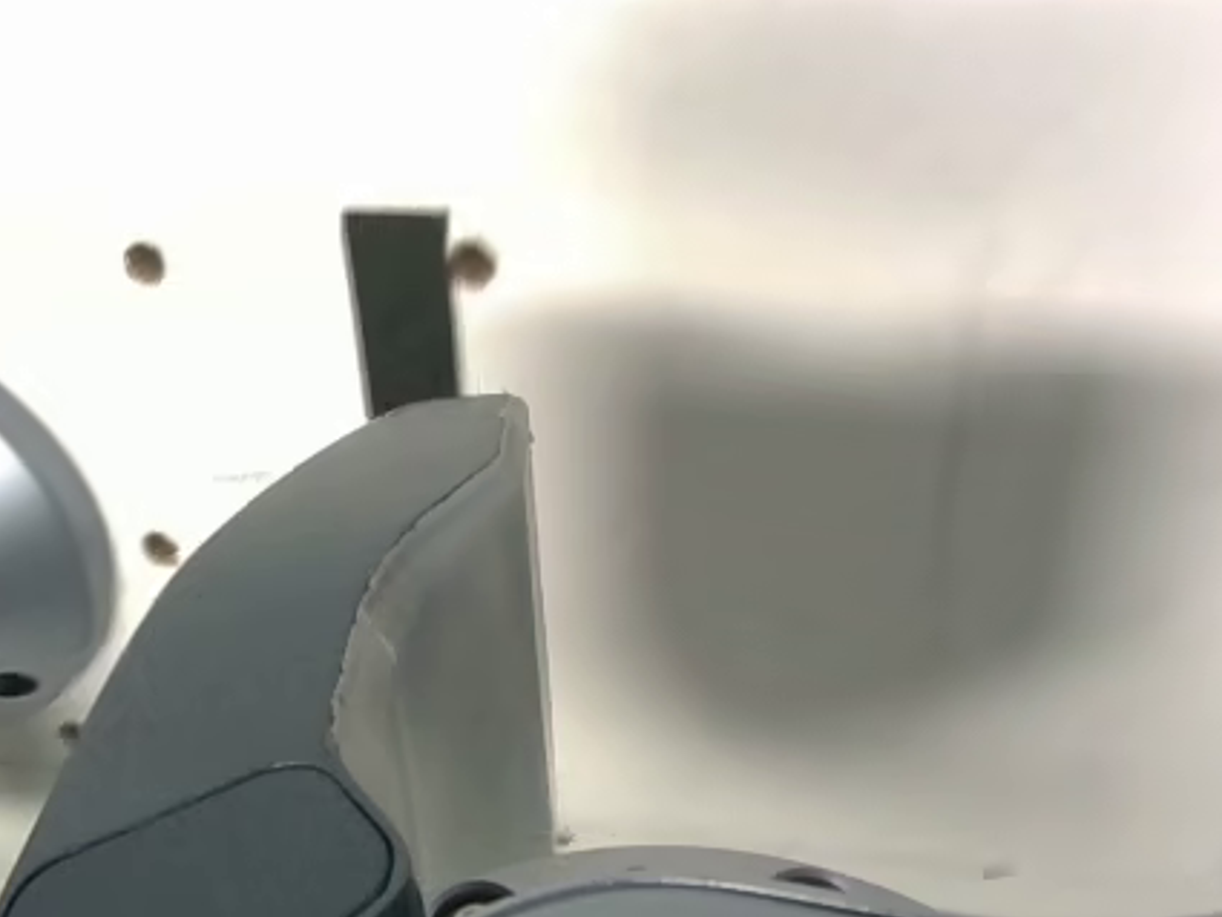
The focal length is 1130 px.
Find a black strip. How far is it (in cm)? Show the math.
Pixel: (398, 309)
Endpoints: (355, 313), (452, 305)
Apparent span = sqrt((452 - 355)**2 + (313 - 305)**2) = 97 px
Real span ~ 1.9 cm
Distance from the camera = focal length * real span / apparent span = 1130 * 1.9 / 97 = 22.1 cm
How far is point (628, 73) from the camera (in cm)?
18.1
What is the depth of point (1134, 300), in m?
0.186
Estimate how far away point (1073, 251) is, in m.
0.183
